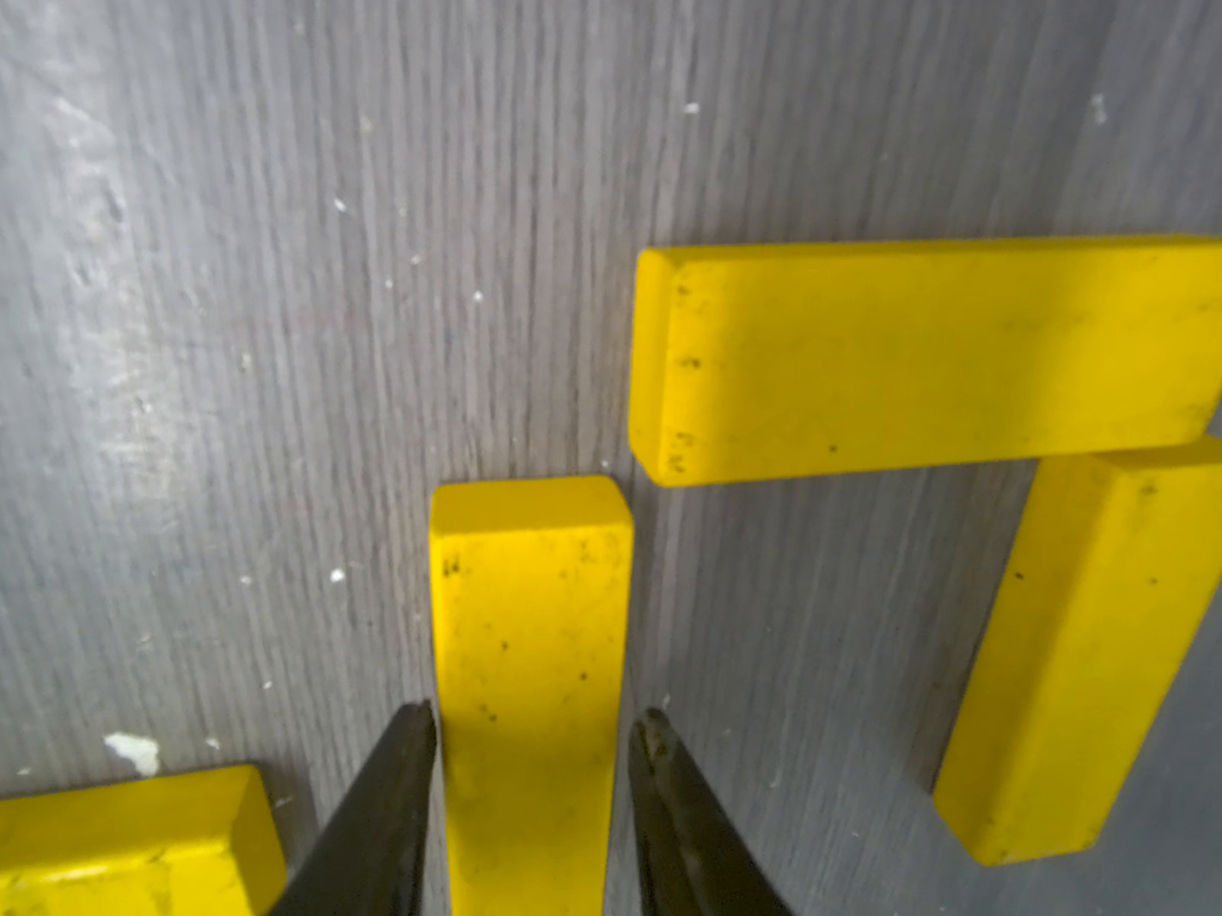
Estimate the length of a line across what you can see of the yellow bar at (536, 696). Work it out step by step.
True size ≈ 2.6 cm
Opposite edges: (439, 696), (620, 696)
Apparent size = 620 − 439 = 181 px
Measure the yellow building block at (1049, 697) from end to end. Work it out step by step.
True size ≈ 8.5 cm
Opposite edges: (976, 859), (1163, 448)
Apparent size = √((1163 − 976)² + (859 − 448)²) = 452 px
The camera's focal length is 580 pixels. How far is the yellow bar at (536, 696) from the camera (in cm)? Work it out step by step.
Depth = focal length × true size / apparent size = 580 × 2.6 / 181 = 8.3 cm
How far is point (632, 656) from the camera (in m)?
0.106
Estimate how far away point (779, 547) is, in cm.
10.2
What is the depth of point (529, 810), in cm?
9.1
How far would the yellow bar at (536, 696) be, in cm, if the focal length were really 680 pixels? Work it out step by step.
Depth = focal length × true size / apparent size = 680 × 2.6 / 181 = 9.8 cm
